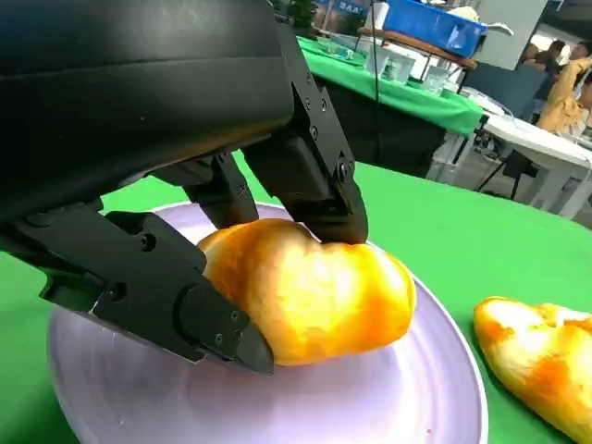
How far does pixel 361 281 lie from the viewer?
135mm

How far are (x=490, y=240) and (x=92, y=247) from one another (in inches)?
15.84

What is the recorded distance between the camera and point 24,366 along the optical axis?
140mm

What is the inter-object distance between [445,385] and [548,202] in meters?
1.109

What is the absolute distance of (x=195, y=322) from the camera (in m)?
0.095

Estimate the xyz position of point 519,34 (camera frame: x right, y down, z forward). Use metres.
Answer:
(0.605, -0.526, 0.999)

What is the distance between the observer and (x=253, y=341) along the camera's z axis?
0.387 ft

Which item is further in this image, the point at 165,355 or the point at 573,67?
the point at 573,67

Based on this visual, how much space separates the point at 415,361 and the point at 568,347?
0.267 feet

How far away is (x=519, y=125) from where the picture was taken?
3.738ft

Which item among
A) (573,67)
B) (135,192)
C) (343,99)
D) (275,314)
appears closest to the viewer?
(275,314)

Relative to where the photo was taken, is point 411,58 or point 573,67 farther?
point 573,67

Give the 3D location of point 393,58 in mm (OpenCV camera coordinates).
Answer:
(207, -370, 812)

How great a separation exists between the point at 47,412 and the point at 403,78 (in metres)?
0.880

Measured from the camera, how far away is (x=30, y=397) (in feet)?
0.431

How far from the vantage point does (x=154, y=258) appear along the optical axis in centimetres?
8.8

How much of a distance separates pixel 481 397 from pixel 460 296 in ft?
0.403

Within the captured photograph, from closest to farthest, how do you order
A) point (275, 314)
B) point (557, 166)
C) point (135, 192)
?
1. point (275, 314)
2. point (135, 192)
3. point (557, 166)

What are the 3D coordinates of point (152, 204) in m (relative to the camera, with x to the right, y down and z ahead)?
(-0.109, -0.014, 0.267)

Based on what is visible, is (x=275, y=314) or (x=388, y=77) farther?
(x=388, y=77)

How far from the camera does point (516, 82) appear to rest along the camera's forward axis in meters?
1.426

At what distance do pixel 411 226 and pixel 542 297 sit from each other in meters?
0.127

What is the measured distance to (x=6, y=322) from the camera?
0.154 meters
